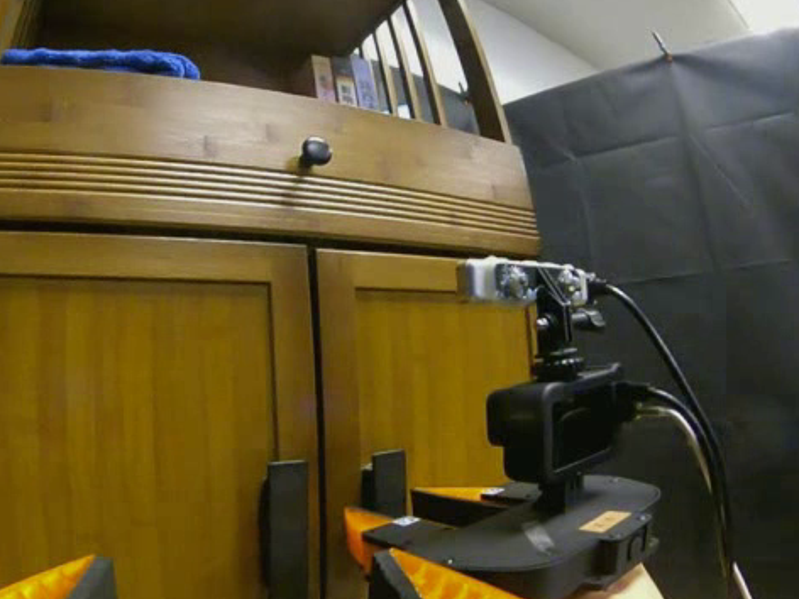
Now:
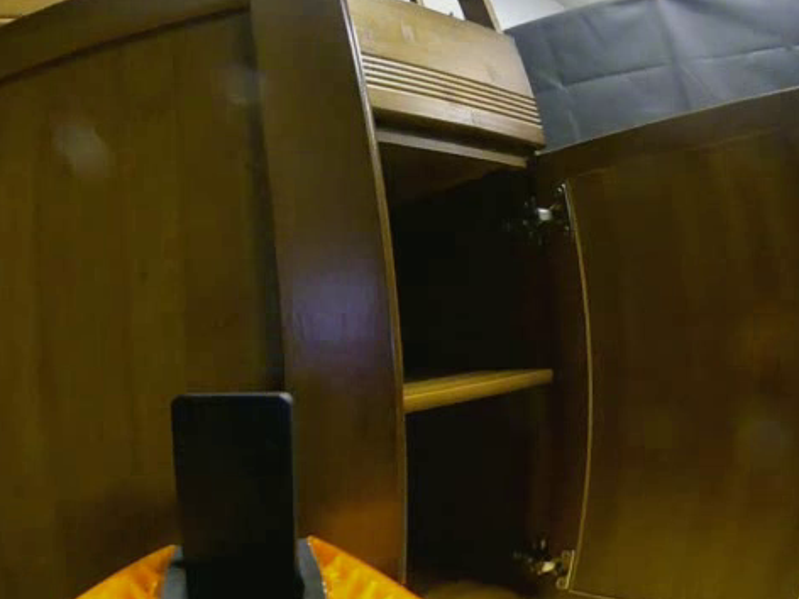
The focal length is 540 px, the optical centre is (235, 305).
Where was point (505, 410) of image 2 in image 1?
hidden
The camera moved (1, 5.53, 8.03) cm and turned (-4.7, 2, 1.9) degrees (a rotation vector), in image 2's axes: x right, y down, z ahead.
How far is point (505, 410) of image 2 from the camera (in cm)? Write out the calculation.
In image 1: hidden, so can't triangulate
Depth ≈ 49.4 cm
